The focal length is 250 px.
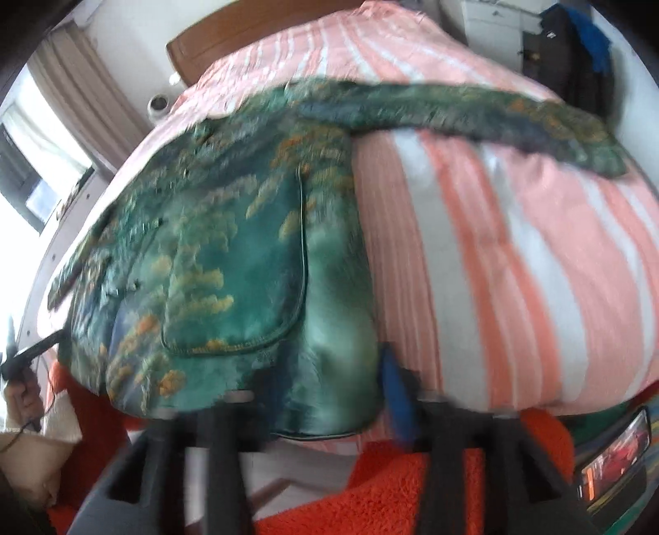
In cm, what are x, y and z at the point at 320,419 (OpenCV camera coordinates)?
(-0.5, 6.9, 11.3)

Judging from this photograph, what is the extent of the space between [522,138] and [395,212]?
0.640 feet

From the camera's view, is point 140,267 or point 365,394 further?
point 140,267

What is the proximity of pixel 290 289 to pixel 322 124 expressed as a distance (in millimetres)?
217

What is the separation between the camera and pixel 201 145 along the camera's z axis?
420 mm

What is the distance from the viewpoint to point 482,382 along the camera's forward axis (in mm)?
123

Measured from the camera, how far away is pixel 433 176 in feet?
0.682

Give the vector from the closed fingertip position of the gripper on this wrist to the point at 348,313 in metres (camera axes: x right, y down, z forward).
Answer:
(0.009, -0.019, 0.004)

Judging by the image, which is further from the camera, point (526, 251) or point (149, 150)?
point (149, 150)

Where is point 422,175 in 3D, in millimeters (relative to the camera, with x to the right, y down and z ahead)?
(87, -97, 211)

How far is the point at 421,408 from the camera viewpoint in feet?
0.240

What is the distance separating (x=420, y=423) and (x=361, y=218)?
0.167 meters

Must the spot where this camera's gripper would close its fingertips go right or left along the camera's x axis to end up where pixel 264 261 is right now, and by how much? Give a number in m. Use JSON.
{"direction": "left", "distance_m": 0.046}

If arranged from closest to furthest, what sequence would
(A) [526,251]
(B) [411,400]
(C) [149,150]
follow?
1. (B) [411,400]
2. (A) [526,251]
3. (C) [149,150]

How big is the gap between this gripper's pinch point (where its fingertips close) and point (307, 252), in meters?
0.064

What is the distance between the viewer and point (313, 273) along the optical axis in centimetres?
15.1

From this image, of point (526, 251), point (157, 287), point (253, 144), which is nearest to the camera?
point (526, 251)

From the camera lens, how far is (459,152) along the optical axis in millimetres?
217

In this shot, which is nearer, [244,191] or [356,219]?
[356,219]

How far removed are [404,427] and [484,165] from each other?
0.803 ft

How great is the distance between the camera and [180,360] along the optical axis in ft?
0.523

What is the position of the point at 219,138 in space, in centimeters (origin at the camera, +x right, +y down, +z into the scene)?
(-20.6, -26.7, 39.0)

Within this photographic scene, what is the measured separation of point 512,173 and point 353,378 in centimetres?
24.0

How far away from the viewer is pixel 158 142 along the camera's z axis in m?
0.698

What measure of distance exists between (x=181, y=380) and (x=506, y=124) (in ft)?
1.326

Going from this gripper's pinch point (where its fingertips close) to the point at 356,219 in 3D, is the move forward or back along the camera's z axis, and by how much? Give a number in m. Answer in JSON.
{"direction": "forward", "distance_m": 0.036}

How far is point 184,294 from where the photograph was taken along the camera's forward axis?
18.5 cm
